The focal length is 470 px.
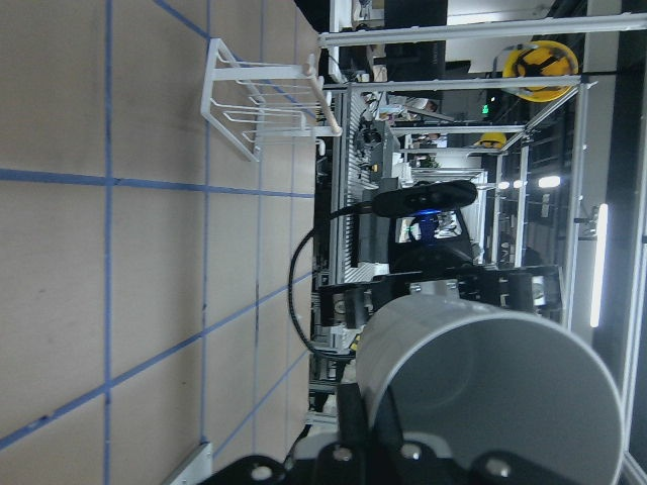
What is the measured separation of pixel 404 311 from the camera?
0.177 m

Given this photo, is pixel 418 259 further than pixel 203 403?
No

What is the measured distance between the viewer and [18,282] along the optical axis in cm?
42.2

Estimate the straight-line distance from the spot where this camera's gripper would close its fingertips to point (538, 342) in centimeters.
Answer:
6.8

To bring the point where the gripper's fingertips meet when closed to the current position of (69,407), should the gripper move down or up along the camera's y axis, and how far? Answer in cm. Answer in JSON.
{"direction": "down", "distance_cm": 11.4}

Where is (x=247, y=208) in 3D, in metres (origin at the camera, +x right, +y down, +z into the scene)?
(-0.158, -0.072, 0.936)

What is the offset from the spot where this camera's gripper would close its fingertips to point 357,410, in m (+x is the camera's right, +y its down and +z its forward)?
(-0.003, -0.008, -0.022)

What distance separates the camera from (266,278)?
106.3cm

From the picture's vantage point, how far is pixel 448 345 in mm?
215

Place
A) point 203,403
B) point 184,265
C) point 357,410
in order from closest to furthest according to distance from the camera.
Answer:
1. point 357,410
2. point 184,265
3. point 203,403

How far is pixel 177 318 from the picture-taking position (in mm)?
694

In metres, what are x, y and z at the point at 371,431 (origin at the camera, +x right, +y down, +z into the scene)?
(0.012, 0.051, 0.127)

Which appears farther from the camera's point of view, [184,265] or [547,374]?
[184,265]

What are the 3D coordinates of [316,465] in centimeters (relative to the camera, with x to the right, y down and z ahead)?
(-0.2, 5.2, 11.0)

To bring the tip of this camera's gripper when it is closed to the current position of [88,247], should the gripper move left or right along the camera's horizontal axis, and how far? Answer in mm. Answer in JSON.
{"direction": "left", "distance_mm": 270}

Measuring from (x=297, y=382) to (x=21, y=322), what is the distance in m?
1.016

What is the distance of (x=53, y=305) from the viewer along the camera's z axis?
1.517 ft

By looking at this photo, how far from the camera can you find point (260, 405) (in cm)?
106.4

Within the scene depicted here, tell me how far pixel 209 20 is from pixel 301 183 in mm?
594

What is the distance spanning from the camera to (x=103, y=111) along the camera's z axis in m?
0.520

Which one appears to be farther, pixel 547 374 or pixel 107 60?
pixel 107 60

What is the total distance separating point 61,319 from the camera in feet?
1.553

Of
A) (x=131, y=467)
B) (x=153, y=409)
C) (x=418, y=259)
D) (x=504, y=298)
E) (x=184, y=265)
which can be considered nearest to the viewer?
(x=504, y=298)

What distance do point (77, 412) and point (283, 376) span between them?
762mm

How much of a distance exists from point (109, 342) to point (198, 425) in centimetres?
29.7

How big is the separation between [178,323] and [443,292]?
49.8 centimetres

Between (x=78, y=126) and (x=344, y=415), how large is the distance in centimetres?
46.8
